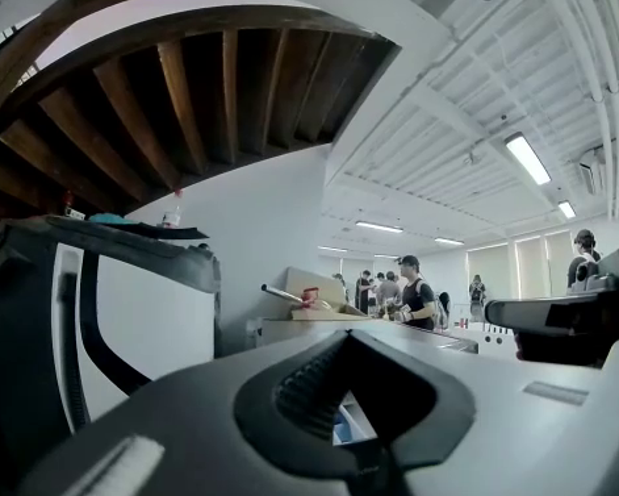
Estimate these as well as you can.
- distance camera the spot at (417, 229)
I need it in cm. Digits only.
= 473
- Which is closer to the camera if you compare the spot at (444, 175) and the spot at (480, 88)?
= spot at (480, 88)
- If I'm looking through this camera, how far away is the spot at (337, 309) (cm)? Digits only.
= 172
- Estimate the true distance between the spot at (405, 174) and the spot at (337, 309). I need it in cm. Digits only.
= 229
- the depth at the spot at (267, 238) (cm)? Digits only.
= 180
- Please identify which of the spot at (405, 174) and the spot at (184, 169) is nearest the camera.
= spot at (184, 169)
